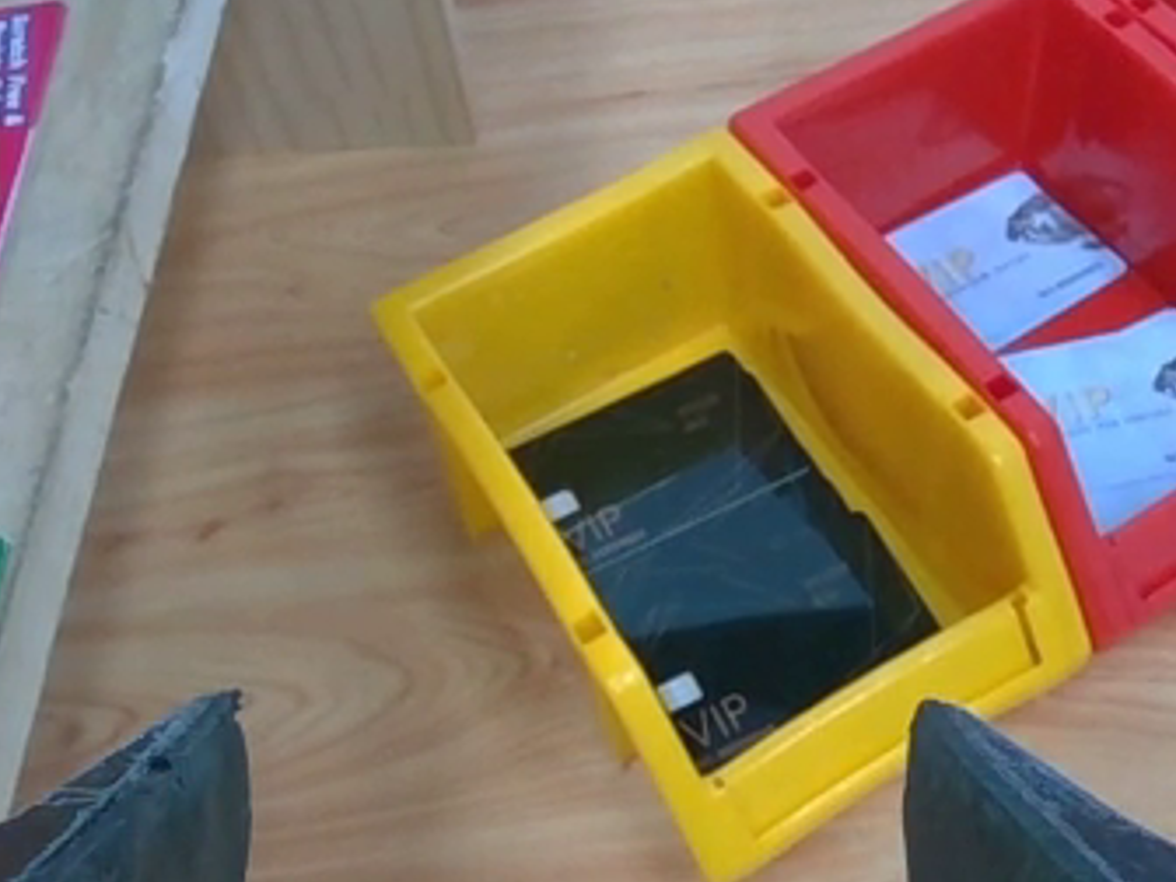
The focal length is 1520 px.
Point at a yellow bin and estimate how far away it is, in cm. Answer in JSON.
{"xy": [827, 750], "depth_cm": 38.2}
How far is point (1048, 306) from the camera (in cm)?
48.3
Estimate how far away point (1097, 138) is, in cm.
47.2
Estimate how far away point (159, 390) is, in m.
0.52
